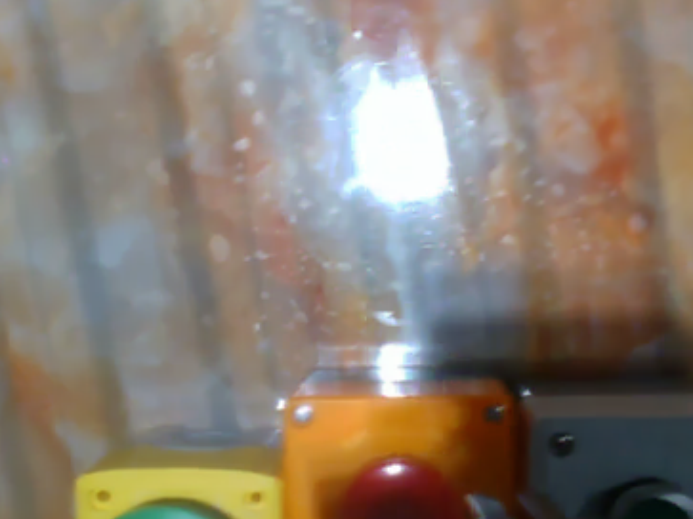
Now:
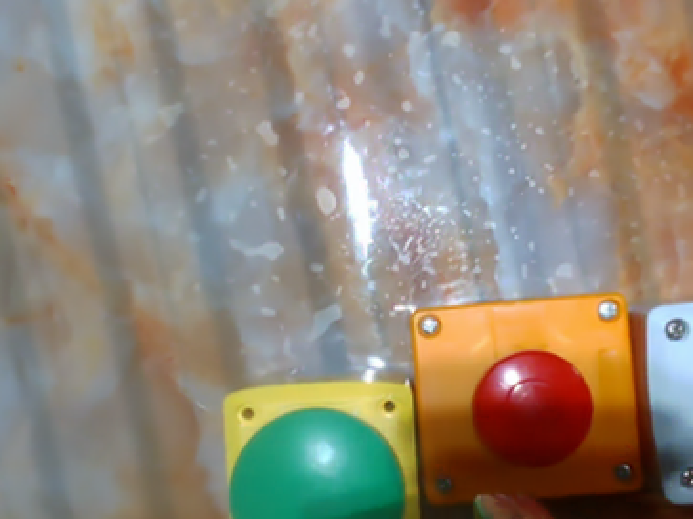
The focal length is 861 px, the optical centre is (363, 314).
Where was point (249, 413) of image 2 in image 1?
[104, 495]
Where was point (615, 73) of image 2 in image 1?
[536, 131]
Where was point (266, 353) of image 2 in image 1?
[151, 406]
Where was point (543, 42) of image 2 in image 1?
[459, 92]
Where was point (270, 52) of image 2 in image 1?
[164, 82]
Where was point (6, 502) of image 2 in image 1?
out of view
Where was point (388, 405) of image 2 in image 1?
[255, 496]
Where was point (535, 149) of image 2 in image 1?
[446, 207]
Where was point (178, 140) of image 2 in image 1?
[62, 173]
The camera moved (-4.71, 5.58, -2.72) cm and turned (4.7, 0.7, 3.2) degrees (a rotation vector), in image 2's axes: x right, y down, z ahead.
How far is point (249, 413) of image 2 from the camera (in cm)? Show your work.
Match in image 1: (104, 495)
Lens distortion: small
With the camera's turn undone = (104, 495) rotated by (-4.7, -0.7, -3.2) degrees = (100, 586)
Shift in y = 586 - 413 = 173 px
Pixels from centre = 586 - 314 = 272 px
Depth = (focal length * move down - pixels from centre * move ahead) / shift = (861 * 5.58 - 272 * (-2.72)) / 173 = (4804.38 - (-739.84)) / 173 = 5544.22 / 173 = 32.0 cm
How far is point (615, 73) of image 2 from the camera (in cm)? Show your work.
Match in image 1: (536, 131)
Lens distortion: small
With the camera's turn undone = (536, 131) rotated by (-4.7, -0.7, -3.2) degrees = (514, 195)
Shift in y = 195 - 73 = 122 px
Pixels from centre = 195 - 314 = -119 px
Depth = (focal length * move down - pixels from centre * move ahead) / shift = (861 * 5.58 - (-119) * (-2.72)) / 122 = (4804.38 - 323.68) / 122 = 4480.7 / 122 = 36.7 cm
